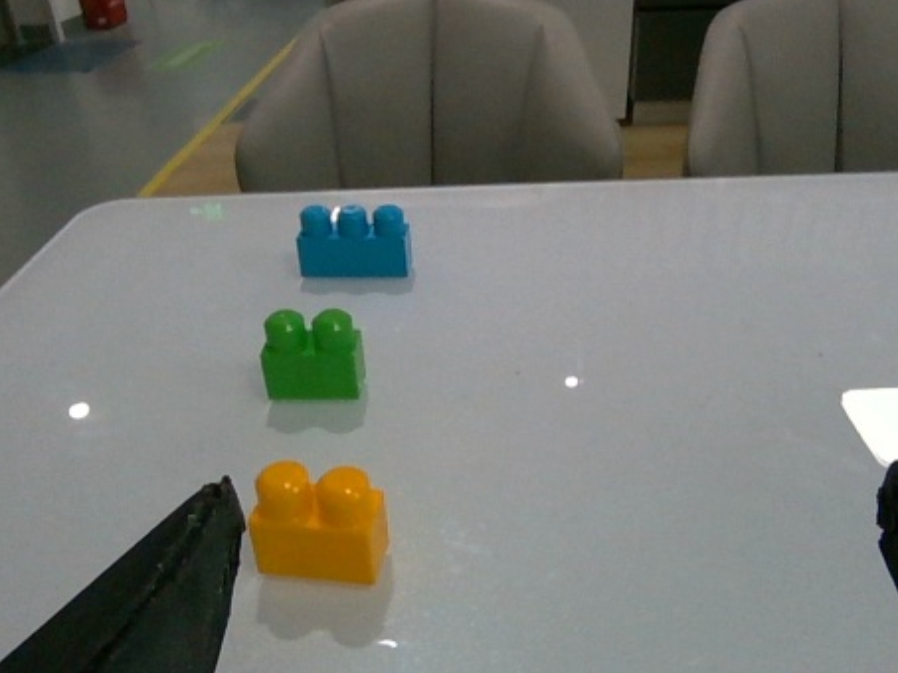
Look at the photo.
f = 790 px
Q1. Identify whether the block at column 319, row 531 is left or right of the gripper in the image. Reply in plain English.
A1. To line up with the block at column 319, row 531, the gripper must shift left.

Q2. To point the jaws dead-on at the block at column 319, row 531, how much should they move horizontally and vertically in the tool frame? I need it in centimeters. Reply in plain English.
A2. The in-plane displacement from the gripper axis to the block at column 319, row 531 amounts to 8.2 centimeters left and 22.5 centimeters down.

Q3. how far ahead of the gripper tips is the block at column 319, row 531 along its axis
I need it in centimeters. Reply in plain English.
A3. In the pointing direction, the distance still to close between the jaws and the block at column 319, row 531 is 20.7 centimeters.

